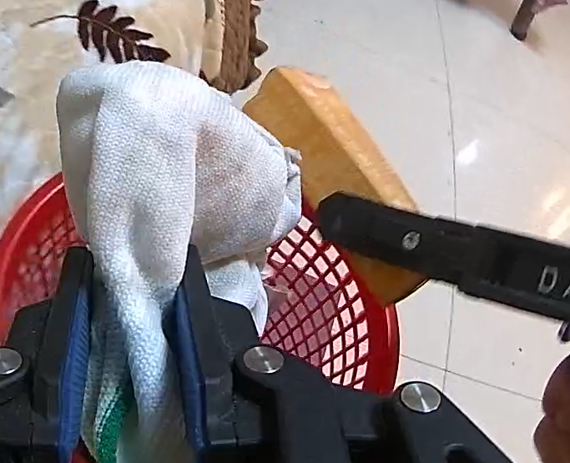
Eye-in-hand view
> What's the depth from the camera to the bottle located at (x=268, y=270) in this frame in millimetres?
No bottle in view
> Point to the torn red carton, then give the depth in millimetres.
Can't see any torn red carton
